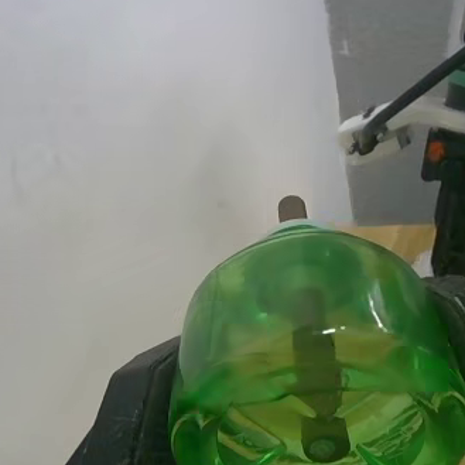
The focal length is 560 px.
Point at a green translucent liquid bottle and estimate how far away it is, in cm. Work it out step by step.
Position in the image: (321, 414)
Endpoints: (171, 429), (445, 333)
Span in pixels = sqrt((445 - 171)**2 + (429 - 333)**2) = 290 px
True span ~ 4.2 cm
Depth = focal length * true span / span in pixels = 560 * 4.2 / 290 = 8.1 cm
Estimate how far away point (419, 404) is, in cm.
7.8
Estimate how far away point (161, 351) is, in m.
0.090
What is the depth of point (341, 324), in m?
0.075
